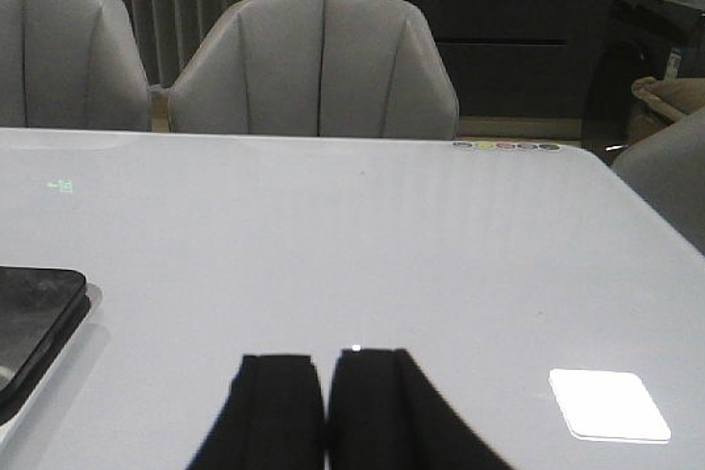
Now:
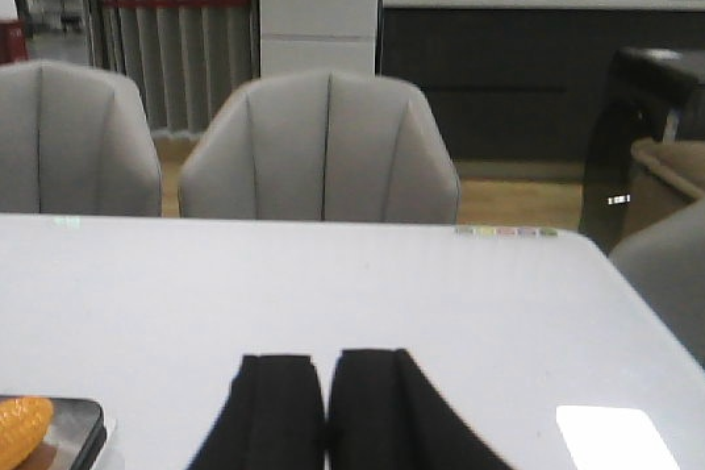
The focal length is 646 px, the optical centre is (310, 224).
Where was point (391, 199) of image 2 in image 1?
[388, 121]
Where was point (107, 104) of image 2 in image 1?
[94, 21]
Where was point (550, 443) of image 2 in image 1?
[549, 320]
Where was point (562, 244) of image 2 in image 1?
[564, 157]
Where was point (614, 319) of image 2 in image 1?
[616, 217]
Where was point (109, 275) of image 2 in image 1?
[95, 177]
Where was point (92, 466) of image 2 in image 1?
[75, 332]
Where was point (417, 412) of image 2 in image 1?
on the gripper
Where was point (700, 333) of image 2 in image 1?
[701, 242]
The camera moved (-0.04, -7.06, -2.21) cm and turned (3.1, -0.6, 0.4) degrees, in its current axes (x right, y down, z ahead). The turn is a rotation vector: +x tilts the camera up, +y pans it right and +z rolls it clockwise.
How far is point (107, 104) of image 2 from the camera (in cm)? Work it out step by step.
Same point in image 1: (94, 21)
Lens distortion: small
Without the rotation = (94, 21) rotated by (-3.1, 0.6, -0.4) degrees = (103, 61)
Parallax in y = 61 - 104 = -43 px
Pixels from centre = 61 - 224 = -163 px
Depth = (focal length * move down - pixels from centre * move ahead) / parallax = (646 * (-7.06) - (-163) * (-2.21)) / (-43) = (-4560.76 - 360.23) / (-43) = -4920.99 / (-43) = 114.4 cm
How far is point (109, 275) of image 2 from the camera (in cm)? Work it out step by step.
Same point in image 1: (95, 177)
Lens distortion: small
Without the rotation = (95, 177) rotated by (-3.1, 0.6, -0.4) degrees = (103, 214)
Parallax in y = 214 - 275 = -61 px
Pixels from centre = 214 - 224 = -10 px
Depth = (focal length * move down - pixels from centre * move ahead) / parallax = (646 * (-7.06) - (-10) * (-2.21)) / (-61) = (-4560.76 - 22.1) / (-61) = -4582.86 / (-61) = 75.1 cm
